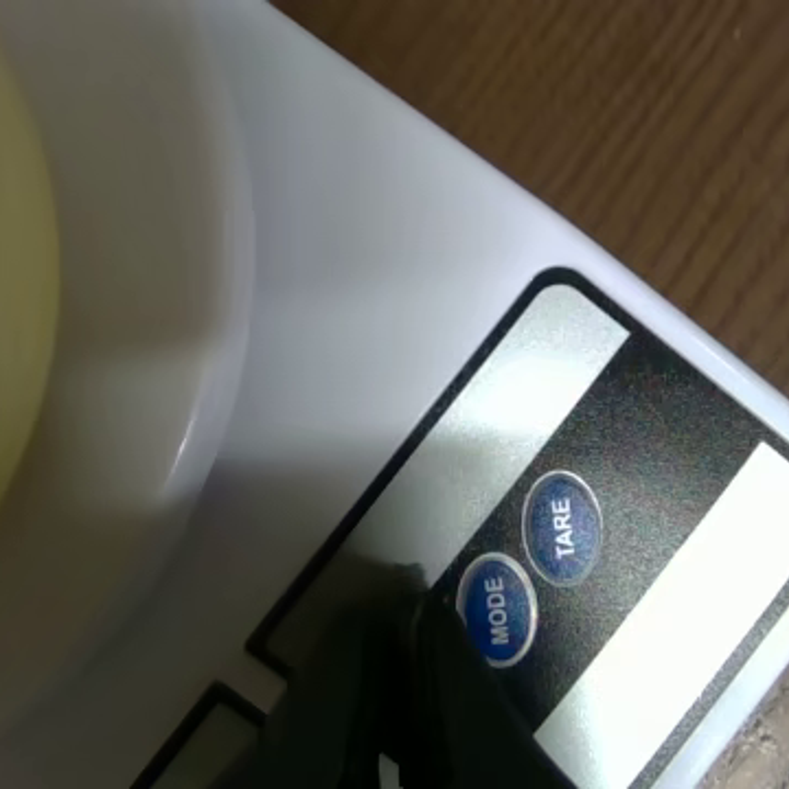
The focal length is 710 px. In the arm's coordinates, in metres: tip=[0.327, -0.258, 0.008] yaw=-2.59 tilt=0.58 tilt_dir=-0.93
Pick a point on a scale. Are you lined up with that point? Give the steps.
Scale: pixel (502, 430)
Where the gripper would land: (391, 645)
Error right in the picture: about 0.014 m
Error up in the picture: about 0.029 m
Picture right, in the arm's axes = (cos(yaw), sin(yaw)) = (cos(-2.59), sin(-2.59)) = (-0.852, -0.524)
Picture up, in the arm's axes = (-sin(yaw), cos(yaw)) = (0.524, -0.852)
Move = error right * picture right + error up * picture up = 0.014 * (-0.852, -0.524) + 0.029 * (0.524, -0.852) = (0.003, -0.032) m
Goal = tip + move = (0.327, -0.258) + (0.003, -0.032) = (0.330, -0.290) m
Distance to move = sqrt(0.003^2 + (-0.032)^2) = 0.032 m
Lined up (within 0.02 m)? 0.032 >= 0.02, so no
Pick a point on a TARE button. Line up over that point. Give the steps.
TARE button: pixel (559, 507)
Where the gripper would land: (391, 645)
Error right in the picture: about 0.022 m
Error up in the picture: about 0.019 m
Picture right, in the arm's axes = (cos(yaw), sin(yaw)) = (cos(-2.59), sin(-2.59)) = (-0.852, -0.524)
Picture up, in the arm's axes = (-sin(yaw), cos(yaw)) = (0.524, -0.852)
Move = error right * picture right + error up * picture up = 0.022 * (-0.852, -0.524) + 0.019 * (0.524, -0.852) = (-0.009, -0.028) m
Goal = tip + move = (0.327, -0.258) + (-0.009, -0.028) = (0.318, -0.286) m
Distance to move = sqrt((-0.009)^2 + (-0.028)^2) = 0.029 m
Lined up to begin with (within 0.02 m)? 0.029 >= 0.02, so no
